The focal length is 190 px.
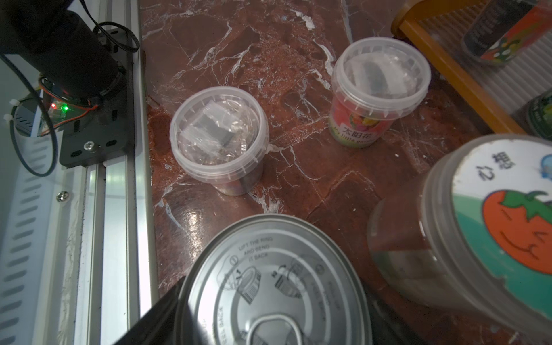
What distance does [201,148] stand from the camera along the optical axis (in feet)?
0.437

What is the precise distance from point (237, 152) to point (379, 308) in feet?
0.342

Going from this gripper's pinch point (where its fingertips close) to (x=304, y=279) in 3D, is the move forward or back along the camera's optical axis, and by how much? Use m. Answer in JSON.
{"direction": "back", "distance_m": 0.017}

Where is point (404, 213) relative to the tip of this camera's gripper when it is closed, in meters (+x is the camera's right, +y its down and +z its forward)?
(0.078, -0.029, 0.018)

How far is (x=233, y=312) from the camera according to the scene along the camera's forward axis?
7.5 cm

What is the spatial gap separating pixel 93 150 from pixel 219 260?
19.9 centimetres

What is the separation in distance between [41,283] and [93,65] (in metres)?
0.193

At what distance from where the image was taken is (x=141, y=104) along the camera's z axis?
230 mm

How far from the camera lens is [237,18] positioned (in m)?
0.289

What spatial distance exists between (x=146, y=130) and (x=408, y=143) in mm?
280

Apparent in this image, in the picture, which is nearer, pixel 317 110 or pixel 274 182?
pixel 274 182

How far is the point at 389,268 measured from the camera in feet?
0.452

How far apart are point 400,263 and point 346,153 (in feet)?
0.336

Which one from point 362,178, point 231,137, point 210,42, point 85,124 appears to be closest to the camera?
point 231,137

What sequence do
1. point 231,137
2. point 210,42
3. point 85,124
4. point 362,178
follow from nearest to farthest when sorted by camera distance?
1. point 231,137
2. point 362,178
3. point 85,124
4. point 210,42

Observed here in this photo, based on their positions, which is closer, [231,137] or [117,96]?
[231,137]

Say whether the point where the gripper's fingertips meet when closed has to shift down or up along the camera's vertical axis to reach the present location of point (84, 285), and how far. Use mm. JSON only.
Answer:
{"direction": "down", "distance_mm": 34}

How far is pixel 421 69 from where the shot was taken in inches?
5.76

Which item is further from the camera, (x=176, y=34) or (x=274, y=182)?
(x=176, y=34)

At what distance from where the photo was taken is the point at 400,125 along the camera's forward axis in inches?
8.04

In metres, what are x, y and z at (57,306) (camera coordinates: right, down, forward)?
(-0.167, 0.098, 0.152)

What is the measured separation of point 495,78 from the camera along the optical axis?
22.2 cm

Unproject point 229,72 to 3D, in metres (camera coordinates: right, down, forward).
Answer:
(-0.051, -0.120, 0.246)

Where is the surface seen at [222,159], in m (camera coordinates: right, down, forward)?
(-0.031, -0.009, 0.129)

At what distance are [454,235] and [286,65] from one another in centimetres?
23.1

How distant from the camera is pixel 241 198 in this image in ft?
0.597

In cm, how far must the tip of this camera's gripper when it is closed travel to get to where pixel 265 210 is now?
8.3
